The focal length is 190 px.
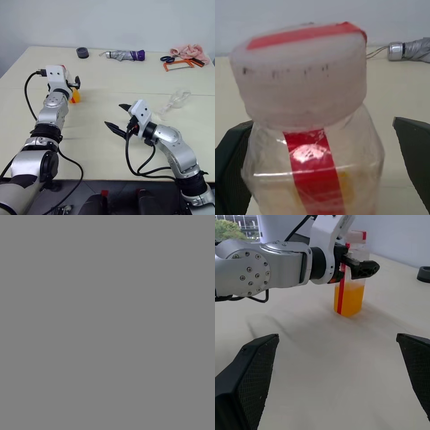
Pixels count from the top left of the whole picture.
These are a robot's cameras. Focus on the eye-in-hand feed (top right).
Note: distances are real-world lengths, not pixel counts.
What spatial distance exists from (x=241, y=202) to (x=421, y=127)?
74mm

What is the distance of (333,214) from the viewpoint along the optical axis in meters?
0.07

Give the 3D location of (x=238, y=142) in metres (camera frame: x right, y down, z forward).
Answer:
(-0.030, 0.013, 0.068)

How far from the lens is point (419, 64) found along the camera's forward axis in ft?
1.23

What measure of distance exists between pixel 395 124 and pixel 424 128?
0.02 m

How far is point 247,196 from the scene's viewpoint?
0.07 m

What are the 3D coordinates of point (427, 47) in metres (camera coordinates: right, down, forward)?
(0.195, -0.112, 0.363)

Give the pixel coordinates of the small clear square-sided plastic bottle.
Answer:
[309,151]

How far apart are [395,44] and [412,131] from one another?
340 mm

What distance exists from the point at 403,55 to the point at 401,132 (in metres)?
0.33

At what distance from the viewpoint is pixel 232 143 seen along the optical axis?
6.7 cm

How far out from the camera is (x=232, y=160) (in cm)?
6.2

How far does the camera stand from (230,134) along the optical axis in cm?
7.2

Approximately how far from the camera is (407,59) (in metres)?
0.39

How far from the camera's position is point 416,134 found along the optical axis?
8.2 cm
